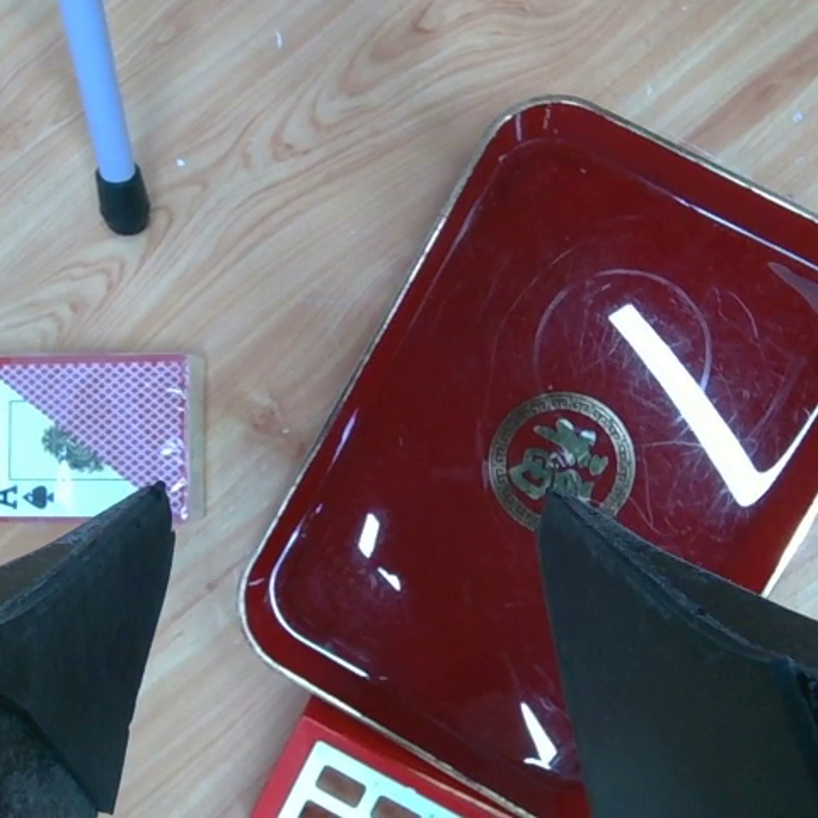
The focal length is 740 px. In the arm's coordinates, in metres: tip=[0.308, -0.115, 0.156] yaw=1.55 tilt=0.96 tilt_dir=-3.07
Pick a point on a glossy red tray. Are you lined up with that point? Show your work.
Glossy red tray: at (636, 353)
Where the gripper would land if lowered straight down: (402, 484)
Offset right in the picture: about 0.089 m
Offset up in the picture: about 0.051 m
Picture right, in the arm's axes = (cos(yaw), sin(yaw)) = (cos(1.55), sin(1.55)) = (0.021, 1.000)
Picture up, in the arm's axes = (-sin(yaw), cos(yaw)) = (-1.000, 0.021)
Move = offset right * picture right + offset up * picture up = 0.089 * (0.021, 1.000) + 0.051 * (-1.000, 0.021) = (-0.049, 0.090) m
Target = tip + move = (0.308, -0.115) + (-0.049, 0.090) = (0.259, -0.025) m
Distance to move = sqrt((-0.049)^2 + 0.090^2) = 0.102 m
Lined up (within 0.02 m)? 0.102 >= 0.02, so no
